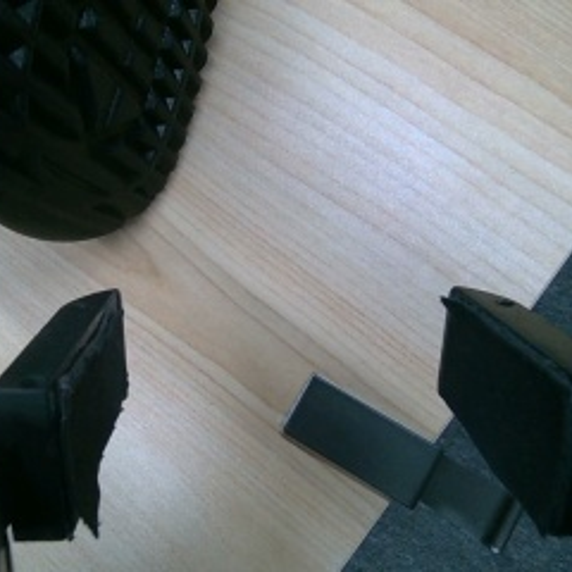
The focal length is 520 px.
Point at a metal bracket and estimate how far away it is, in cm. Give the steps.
Location: (334, 423)
Edges: (296, 402), (510, 531)
Size in the image = √((510 - 296)² + (531 - 402)²) = 250 px
Physical size ≈ 7.3 cm
Distance = focal length · physical size / size in the image = 520 · 7.3 / 250 = 15.2 cm
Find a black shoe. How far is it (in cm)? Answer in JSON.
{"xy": [25, 94], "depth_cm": 10.9}
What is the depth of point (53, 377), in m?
0.07
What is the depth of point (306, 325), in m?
0.17
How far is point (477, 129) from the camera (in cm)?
17.5
